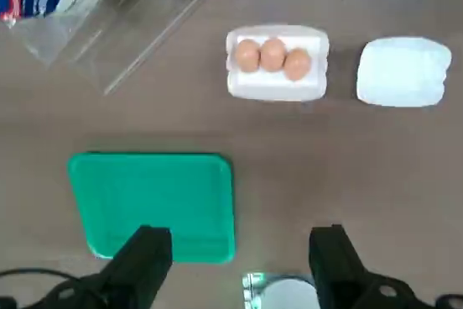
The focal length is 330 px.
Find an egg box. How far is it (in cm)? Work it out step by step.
Position in the image: (263, 86)
Edge pixels: (226, 62), (327, 62)
Size in the image = 327 - 226 = 101 px
Physical size: about 17.3 cm
Distance from the camera = focal length * physical size / size in the image = 330 * 17.3 / 101 = 56.5 cm
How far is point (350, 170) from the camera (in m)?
0.644
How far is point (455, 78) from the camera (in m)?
0.567
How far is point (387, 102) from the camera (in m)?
0.562
